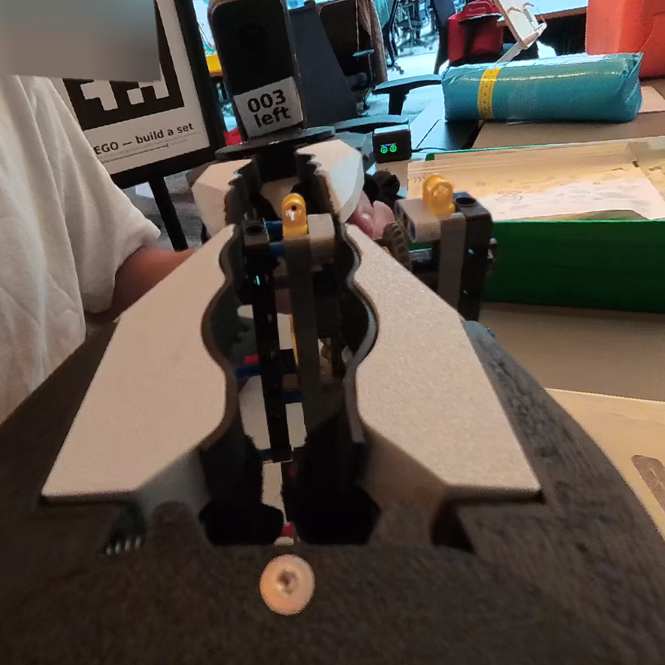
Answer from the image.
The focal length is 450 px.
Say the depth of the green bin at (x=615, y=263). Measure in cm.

approximately 41.9 cm

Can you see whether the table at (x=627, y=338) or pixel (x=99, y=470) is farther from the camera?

the table at (x=627, y=338)

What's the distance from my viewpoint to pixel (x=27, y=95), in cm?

approximately 30.0 cm

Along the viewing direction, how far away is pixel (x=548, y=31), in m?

approximately 2.356 m

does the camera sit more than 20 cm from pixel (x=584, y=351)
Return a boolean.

true

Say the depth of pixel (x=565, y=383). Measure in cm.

approximately 40.0 cm

